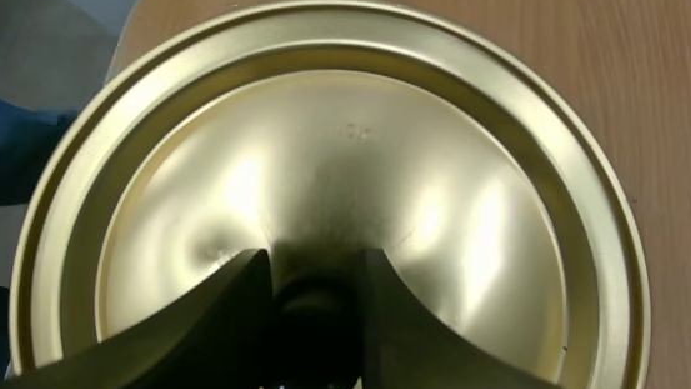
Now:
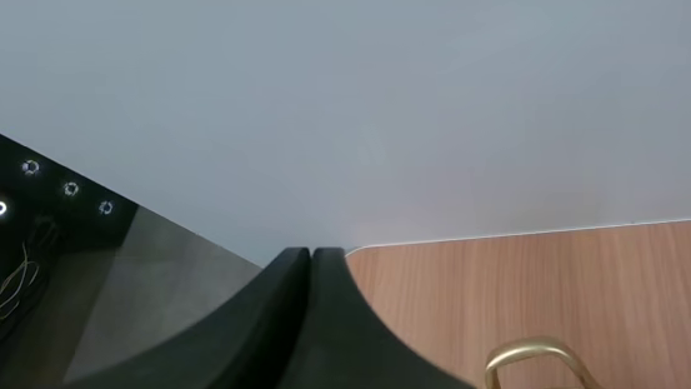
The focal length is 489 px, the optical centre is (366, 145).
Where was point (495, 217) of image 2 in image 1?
out of view
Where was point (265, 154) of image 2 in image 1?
out of view
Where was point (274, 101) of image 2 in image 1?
out of view
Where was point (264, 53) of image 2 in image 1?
out of view
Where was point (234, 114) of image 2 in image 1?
out of view
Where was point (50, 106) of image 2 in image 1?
out of view
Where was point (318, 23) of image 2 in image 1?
out of view
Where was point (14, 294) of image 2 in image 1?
out of view
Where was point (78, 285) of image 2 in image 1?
out of view
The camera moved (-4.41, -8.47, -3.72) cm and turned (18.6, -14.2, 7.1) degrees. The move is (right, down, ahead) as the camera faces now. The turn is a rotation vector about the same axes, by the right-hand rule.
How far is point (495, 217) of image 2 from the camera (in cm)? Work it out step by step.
In image 1: out of view, so can't triangulate
Estimated depth ~ 39.6 cm
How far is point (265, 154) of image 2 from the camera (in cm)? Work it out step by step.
In image 1: out of view, so can't triangulate
Estimated depth ~ 36.0 cm
